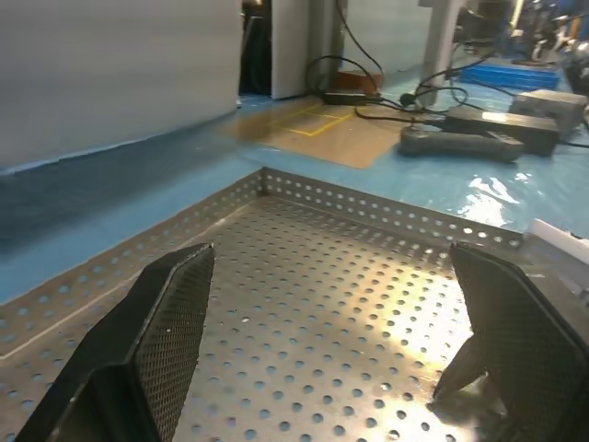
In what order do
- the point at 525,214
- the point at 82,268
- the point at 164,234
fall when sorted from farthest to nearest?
the point at 525,214, the point at 164,234, the point at 82,268

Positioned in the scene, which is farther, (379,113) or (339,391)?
(379,113)

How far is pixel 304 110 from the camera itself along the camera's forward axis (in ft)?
2.78

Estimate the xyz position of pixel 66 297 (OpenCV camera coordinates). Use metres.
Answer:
(-0.181, 0.059, 0.281)

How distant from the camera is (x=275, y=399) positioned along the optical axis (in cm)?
22.1

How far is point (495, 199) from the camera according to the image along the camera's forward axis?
1.520 feet

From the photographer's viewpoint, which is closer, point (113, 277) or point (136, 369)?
point (136, 369)

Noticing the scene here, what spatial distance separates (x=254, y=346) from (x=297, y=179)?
0.23m

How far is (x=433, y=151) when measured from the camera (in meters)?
0.61

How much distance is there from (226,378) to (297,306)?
8.2 cm

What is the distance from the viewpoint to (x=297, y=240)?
1.241ft

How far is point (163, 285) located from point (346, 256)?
11.54 inches

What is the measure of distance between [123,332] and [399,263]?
1.021ft

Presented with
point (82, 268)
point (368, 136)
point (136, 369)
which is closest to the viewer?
point (136, 369)

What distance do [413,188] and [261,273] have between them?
0.26m

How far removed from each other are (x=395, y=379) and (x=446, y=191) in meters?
0.32

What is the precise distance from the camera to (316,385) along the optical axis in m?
0.23

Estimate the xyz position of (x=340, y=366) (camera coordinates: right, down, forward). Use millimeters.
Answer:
(29, 96, 243)

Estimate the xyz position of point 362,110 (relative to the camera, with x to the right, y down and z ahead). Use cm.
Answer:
(15.2, -26.5, 86.3)

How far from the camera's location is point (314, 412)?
21.4 cm

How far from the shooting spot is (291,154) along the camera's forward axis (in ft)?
1.95

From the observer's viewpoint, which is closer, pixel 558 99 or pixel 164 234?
pixel 164 234

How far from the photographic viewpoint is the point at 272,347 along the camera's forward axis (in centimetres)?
25.5
